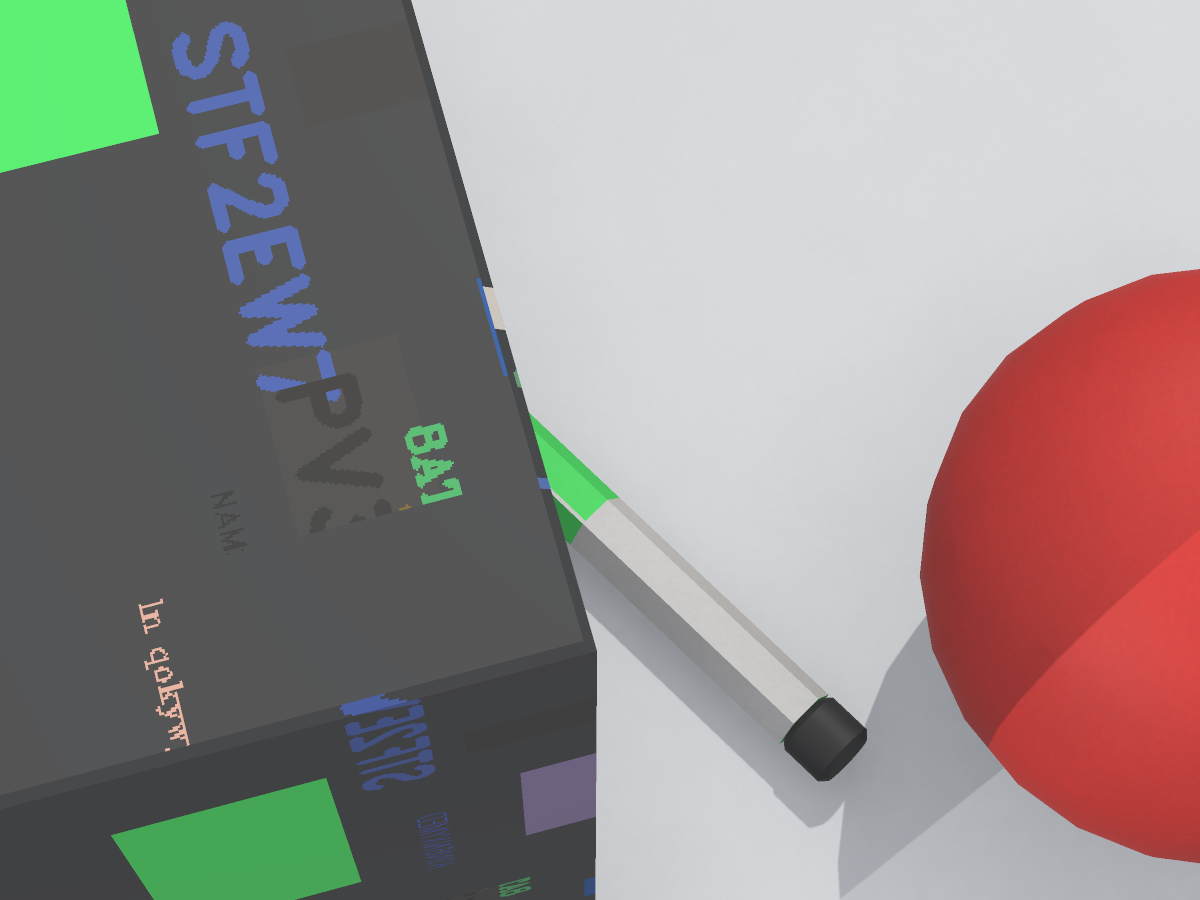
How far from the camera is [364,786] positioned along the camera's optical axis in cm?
24.7

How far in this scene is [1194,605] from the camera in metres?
0.397

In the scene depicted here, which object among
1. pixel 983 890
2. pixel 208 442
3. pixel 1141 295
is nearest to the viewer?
pixel 208 442

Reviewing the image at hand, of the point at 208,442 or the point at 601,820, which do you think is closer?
the point at 208,442

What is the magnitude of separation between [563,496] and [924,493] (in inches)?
2.21

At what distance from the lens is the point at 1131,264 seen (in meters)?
0.492

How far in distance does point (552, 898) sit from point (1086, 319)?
14.9 centimetres

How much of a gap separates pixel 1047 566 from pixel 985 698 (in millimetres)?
24

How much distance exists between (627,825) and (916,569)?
0.059 metres

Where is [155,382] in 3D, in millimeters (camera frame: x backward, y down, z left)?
(-234, -5, 33)

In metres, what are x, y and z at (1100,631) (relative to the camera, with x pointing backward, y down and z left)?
(-0.402, 0.023, -0.064)

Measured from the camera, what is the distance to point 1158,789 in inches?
16.08

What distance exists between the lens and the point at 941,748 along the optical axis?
1.528 ft

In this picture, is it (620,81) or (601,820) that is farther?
(620,81)

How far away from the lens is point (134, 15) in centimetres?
24.5

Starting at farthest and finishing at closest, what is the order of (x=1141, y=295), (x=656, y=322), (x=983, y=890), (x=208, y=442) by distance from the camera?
(x=656, y=322), (x=983, y=890), (x=1141, y=295), (x=208, y=442)

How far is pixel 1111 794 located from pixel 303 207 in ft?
0.676

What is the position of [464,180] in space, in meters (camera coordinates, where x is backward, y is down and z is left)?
(-0.496, -0.043, 0.021)

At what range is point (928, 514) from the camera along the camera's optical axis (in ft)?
1.437

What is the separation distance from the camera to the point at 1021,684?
1.353 feet

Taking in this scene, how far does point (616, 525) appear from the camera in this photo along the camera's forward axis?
467mm

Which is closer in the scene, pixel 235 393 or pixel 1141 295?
pixel 235 393

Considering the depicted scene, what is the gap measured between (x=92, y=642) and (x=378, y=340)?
31 millimetres
